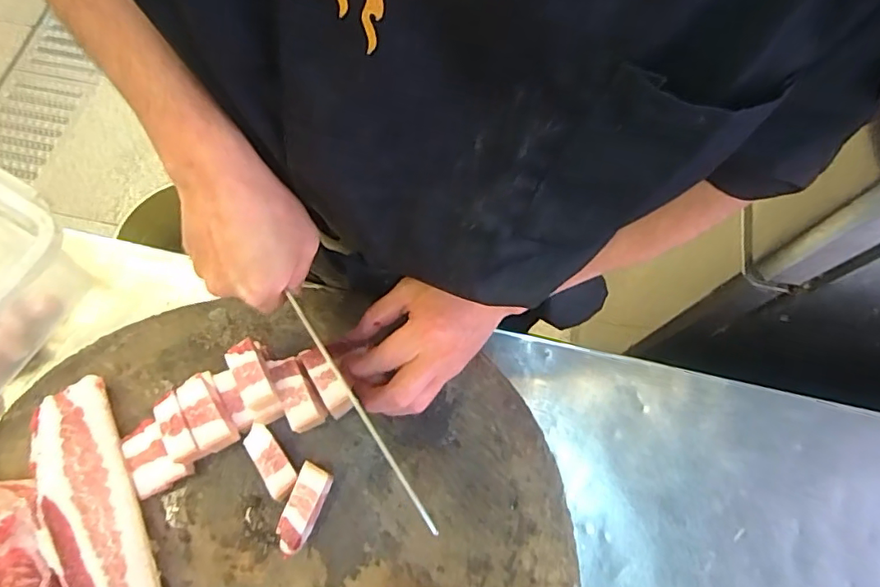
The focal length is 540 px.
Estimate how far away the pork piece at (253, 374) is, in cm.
39.8
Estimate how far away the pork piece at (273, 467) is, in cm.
40.5
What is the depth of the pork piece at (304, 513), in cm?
39.5
